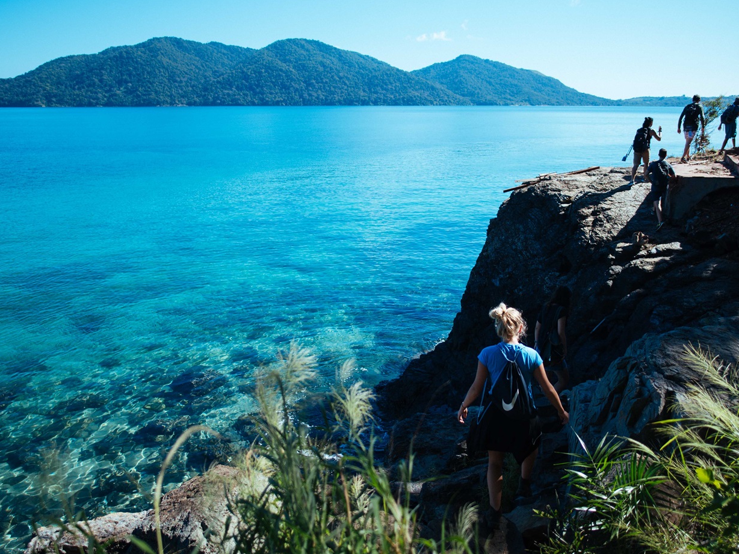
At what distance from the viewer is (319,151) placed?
7080 cm

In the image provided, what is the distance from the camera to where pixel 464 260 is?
77.0 ft

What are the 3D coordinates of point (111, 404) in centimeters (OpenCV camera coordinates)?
(-622, 307, 1252)

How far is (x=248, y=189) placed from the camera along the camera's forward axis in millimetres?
43813

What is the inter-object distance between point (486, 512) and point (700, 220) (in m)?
7.90

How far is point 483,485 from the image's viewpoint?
5949mm

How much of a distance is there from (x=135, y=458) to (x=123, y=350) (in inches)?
225

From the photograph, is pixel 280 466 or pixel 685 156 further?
pixel 685 156

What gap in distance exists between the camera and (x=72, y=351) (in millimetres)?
15391

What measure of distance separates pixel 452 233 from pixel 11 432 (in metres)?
21.8

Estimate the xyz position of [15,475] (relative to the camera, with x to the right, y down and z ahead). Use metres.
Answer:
(-6.92, 3.87, 10.29)

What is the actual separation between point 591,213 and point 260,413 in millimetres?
11033

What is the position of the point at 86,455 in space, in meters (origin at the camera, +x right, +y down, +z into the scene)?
(-5.78, 3.64, 10.67)

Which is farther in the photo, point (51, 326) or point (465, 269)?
point (465, 269)

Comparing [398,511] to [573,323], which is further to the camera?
[573,323]

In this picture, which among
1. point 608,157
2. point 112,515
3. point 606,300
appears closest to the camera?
point 112,515

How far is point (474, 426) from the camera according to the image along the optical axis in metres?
5.10

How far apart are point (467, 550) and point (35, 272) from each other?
83.3 feet

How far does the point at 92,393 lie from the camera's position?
13.1 m

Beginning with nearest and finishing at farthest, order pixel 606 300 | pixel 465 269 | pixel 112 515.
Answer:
pixel 112 515, pixel 606 300, pixel 465 269

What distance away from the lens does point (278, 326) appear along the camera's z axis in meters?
16.9

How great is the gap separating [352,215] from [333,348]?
18.8m

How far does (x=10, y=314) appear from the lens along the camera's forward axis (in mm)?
17999
